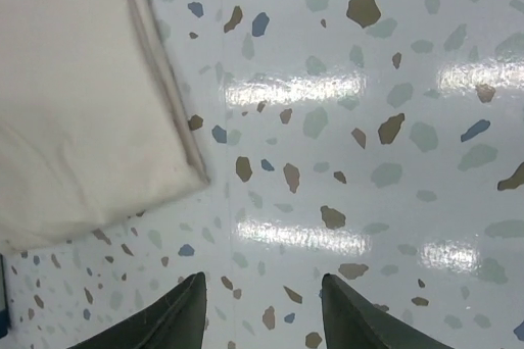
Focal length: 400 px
Query: how far till the fingertips are even with the cream cloth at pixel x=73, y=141
Result: around 19.9 cm
Query: Would the gripper have to move left or right to meet the cream cloth?
Result: left
